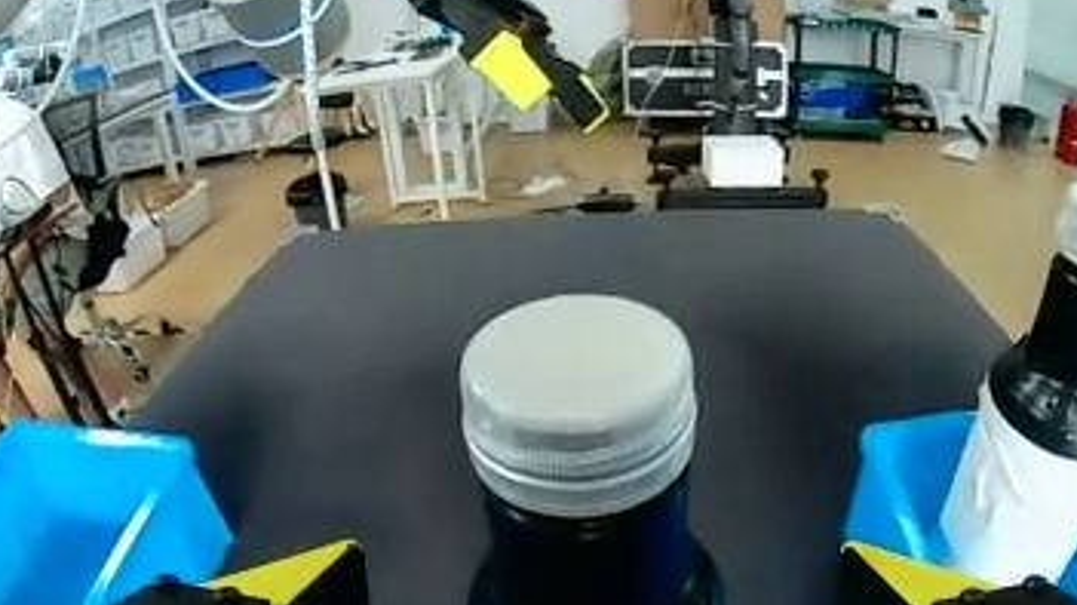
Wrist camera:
- the cap at (581, 406) width, estimated: 37 mm
- the cap at (581, 406) depth from viewpoint: 96 mm
